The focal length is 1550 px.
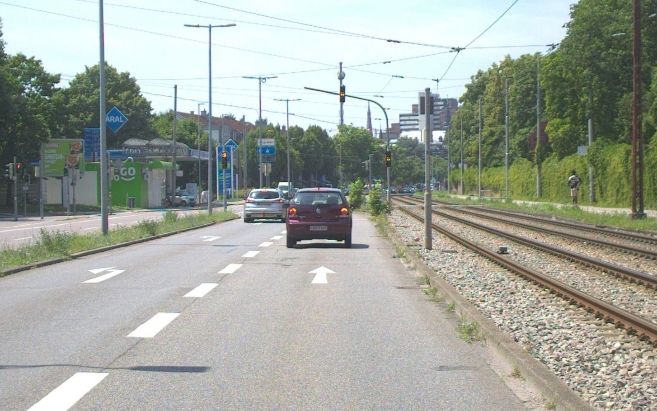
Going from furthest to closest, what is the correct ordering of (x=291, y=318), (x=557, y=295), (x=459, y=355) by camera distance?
1. (x=557, y=295)
2. (x=291, y=318)
3. (x=459, y=355)

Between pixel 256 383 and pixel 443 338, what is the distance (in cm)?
373

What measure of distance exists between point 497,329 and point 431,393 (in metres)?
3.86

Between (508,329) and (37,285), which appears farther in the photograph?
(37,285)

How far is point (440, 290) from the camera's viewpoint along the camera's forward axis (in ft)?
71.5

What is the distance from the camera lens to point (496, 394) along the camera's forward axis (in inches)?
426

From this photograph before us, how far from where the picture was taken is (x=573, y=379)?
11.3 meters

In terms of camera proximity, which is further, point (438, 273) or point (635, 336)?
point (438, 273)

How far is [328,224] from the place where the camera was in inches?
1457

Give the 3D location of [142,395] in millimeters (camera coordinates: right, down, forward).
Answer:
(-1301, 1318, 10819)

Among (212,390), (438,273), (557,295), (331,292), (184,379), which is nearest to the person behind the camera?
(212,390)

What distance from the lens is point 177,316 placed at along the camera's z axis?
1748cm

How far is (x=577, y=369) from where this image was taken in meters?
12.1

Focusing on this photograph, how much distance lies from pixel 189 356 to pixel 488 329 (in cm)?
360

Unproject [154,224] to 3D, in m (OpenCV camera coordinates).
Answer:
(-5.17, 0.56, 46.06)

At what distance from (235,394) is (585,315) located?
672cm

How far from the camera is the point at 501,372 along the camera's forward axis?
40.0ft

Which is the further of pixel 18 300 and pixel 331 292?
pixel 331 292

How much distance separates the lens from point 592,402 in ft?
32.4

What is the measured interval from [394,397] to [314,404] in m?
0.71

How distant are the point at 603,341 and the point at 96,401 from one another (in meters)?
5.58

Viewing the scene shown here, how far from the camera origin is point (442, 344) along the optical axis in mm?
14385

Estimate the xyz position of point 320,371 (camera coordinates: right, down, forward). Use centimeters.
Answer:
(-7, 130, 1223)
